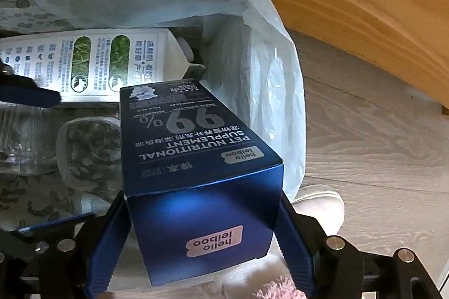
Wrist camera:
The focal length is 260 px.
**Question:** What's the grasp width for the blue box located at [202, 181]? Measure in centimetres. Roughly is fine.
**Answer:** 5 cm.

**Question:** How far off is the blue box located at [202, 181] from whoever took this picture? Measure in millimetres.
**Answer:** 82 mm.

